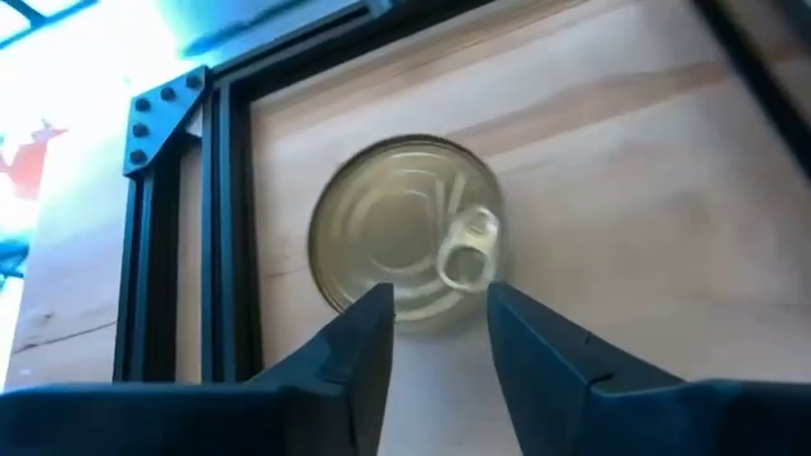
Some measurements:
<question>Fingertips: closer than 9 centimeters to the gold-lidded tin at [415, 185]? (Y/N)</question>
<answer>Y.</answer>
